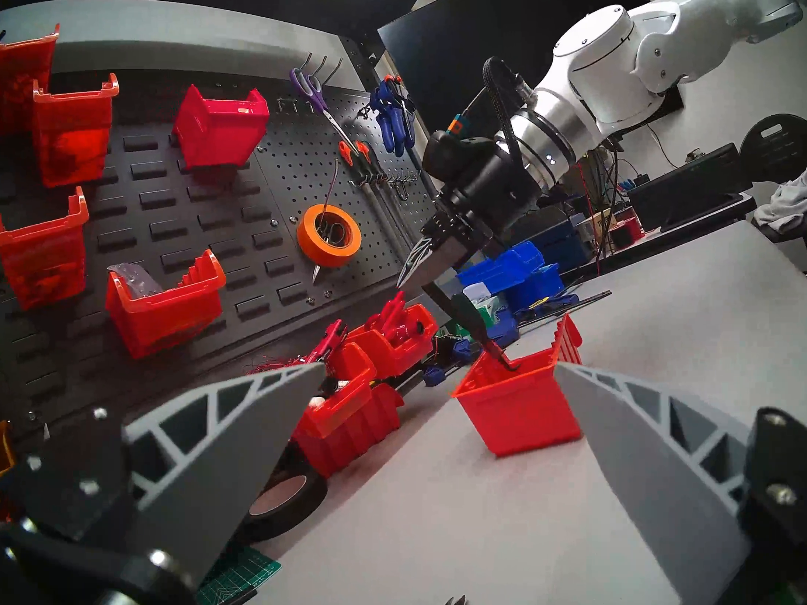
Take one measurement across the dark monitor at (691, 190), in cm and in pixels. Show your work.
True span ~ 30.2 cm
Endpoints: (637, 216), (741, 168)
Apparent span = sqrt((741 - 637)**2 + (216 - 168)**2) = 115 px
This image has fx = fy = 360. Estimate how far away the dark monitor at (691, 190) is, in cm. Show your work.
Depth = focal length * true span / apparent span = 360 * 30.2 / 115 = 94.5 cm
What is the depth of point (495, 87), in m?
0.286
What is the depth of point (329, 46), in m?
1.077
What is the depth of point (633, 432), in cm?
7.3
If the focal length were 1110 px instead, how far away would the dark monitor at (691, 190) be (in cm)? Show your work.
Depth = focal length * true span / apparent span = 1110 * 30.2 / 115 = 291.5 cm
